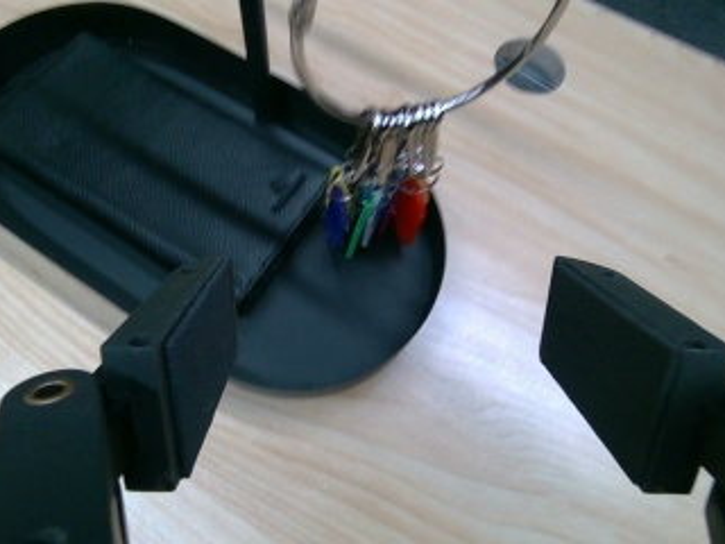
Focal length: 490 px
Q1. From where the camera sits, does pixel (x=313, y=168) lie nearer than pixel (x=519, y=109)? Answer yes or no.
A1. yes

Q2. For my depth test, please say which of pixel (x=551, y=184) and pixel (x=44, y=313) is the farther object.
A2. Pixel (x=551, y=184), by depth.

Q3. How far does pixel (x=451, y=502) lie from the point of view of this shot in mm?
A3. Roughly 233 mm from the viewpoint.

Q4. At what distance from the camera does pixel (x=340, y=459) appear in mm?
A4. I'd say 236 mm.

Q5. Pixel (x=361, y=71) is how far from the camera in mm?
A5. Approximately 322 mm.

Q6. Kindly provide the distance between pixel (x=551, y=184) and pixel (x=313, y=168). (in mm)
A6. Approximately 146 mm.

